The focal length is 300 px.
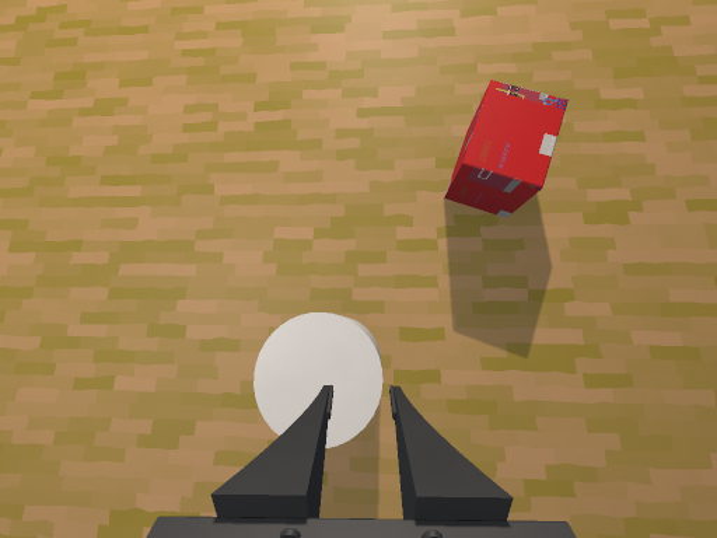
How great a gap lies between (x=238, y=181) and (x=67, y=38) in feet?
0.780

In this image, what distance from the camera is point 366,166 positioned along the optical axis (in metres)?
0.245

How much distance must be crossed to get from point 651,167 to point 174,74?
0.409 metres

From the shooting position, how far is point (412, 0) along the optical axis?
0.893 feet

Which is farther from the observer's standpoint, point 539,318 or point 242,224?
point 242,224

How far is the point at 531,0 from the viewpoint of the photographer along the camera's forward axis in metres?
0.265

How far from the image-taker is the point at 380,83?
0.258 meters

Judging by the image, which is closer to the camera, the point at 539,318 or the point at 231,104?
the point at 539,318

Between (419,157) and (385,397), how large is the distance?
18.7cm

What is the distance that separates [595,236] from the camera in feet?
0.731

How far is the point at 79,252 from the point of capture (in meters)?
0.245

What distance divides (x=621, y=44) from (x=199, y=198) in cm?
37.7

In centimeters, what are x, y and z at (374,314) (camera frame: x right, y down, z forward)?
(1.2, 3.4, 22.2)

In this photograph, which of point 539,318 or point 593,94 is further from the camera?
point 593,94

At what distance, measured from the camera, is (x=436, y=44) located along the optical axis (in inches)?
10.32

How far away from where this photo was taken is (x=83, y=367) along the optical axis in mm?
227

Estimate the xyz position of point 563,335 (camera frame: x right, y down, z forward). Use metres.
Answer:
(0.145, 0.047, 0.211)
